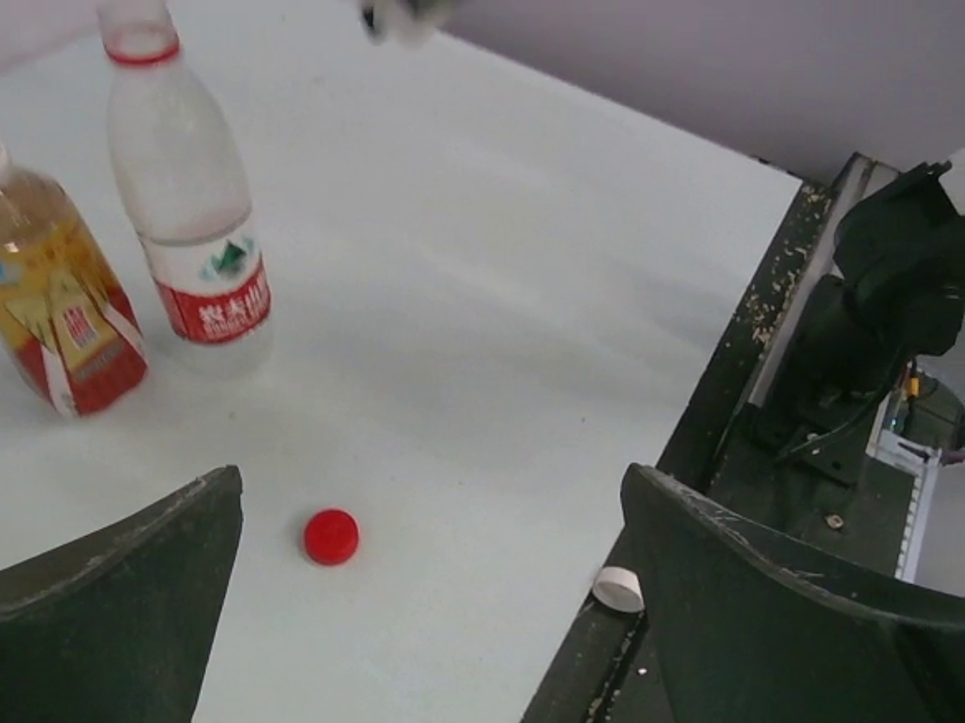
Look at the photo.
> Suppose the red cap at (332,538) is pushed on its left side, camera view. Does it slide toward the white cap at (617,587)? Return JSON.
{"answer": "yes"}
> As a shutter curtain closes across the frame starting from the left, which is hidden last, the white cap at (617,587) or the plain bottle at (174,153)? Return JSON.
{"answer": "the white cap"}
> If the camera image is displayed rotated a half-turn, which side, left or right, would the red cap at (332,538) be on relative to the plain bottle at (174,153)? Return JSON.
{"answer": "left"}
